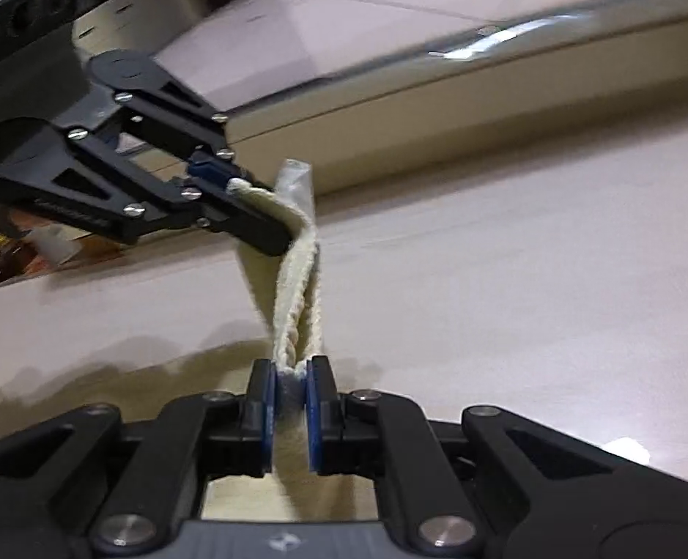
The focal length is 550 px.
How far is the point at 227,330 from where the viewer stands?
41.4 cm

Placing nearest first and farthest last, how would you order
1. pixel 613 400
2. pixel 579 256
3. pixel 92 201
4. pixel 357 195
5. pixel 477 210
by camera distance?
pixel 92 201, pixel 613 400, pixel 579 256, pixel 477 210, pixel 357 195

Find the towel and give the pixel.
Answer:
(296, 292)

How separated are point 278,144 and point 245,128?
0.034 m

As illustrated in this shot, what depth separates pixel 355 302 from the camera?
37.5cm

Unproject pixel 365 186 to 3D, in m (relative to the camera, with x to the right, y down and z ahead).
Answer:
(0.020, -0.085, 0.494)

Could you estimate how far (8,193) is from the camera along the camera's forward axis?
20.3 cm

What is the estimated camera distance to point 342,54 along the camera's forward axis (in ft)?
1.649

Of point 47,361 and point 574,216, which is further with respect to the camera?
point 47,361

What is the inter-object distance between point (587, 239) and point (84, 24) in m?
2.768

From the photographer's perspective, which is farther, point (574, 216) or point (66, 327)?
point (66, 327)

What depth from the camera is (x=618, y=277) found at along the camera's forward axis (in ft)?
0.971

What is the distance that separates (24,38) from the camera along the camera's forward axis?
202 millimetres

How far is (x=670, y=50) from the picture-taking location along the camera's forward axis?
14.32 inches

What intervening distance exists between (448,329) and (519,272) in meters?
0.059

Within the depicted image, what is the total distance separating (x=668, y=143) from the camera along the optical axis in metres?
0.353

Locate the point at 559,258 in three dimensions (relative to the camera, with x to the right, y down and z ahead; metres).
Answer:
(0.137, -0.012, 0.328)

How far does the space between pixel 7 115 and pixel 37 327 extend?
0.411 m
